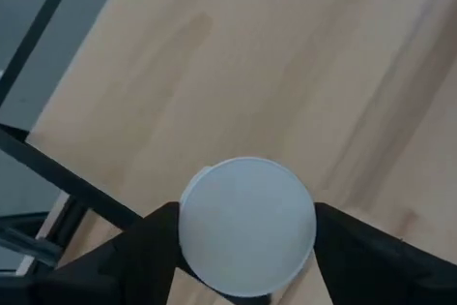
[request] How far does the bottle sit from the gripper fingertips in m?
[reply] 0.014
